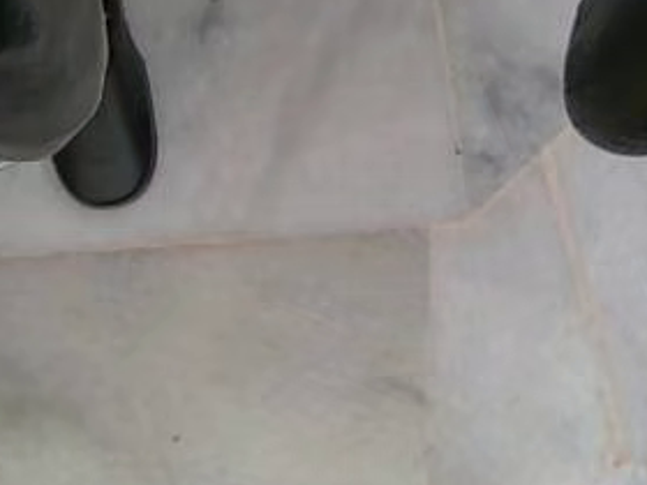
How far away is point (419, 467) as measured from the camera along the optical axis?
1.935ft

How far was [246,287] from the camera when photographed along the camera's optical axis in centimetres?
58.5

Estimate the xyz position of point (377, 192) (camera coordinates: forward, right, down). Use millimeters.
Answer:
(595, 34, -33)

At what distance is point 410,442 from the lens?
0.590 m

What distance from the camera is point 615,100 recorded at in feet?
0.307

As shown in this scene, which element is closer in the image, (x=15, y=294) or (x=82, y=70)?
(x=82, y=70)

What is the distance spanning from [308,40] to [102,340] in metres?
0.234

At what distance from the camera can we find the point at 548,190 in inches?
23.88

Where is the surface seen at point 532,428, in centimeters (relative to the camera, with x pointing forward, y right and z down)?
(59.9, 13.0, 11.5)

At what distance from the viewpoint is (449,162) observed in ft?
1.970

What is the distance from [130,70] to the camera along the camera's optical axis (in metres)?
0.564

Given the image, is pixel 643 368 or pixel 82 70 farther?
pixel 643 368

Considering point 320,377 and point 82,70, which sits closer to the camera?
point 82,70

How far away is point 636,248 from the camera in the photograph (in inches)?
24.08

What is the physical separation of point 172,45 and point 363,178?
6.04 inches

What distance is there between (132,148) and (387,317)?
0.193m

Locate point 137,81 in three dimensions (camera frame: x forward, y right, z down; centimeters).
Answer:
(56.9, -11.9, -10.2)

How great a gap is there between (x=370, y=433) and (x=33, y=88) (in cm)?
52.9

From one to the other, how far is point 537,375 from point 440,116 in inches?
6.92

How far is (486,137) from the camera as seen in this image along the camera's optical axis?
1.980 feet

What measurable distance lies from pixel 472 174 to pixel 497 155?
0.021 metres
